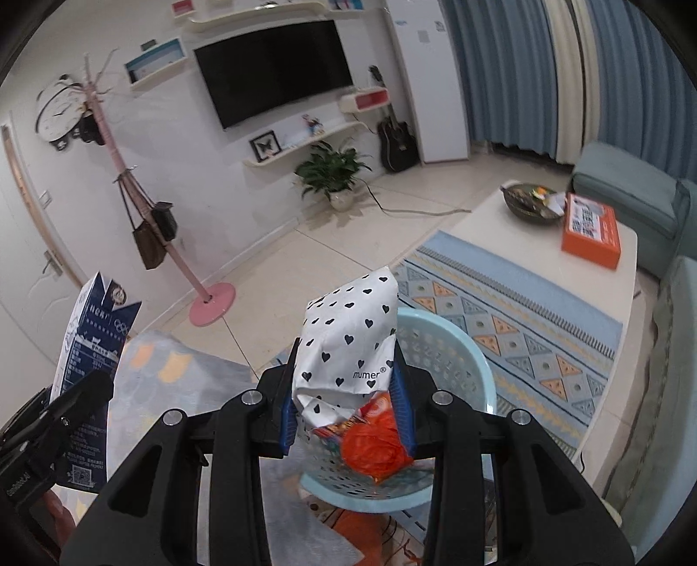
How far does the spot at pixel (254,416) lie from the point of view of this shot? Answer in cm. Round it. About 7 centimeters from the camera.
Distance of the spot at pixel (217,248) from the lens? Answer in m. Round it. I'd estimate 1.69 meters.
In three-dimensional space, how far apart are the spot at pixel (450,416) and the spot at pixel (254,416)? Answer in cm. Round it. approx 6 centimeters
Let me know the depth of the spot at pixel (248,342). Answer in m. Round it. It's roughly 1.29 meters from the lens.
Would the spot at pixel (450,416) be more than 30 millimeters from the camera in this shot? yes
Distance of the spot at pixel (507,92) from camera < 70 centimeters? no
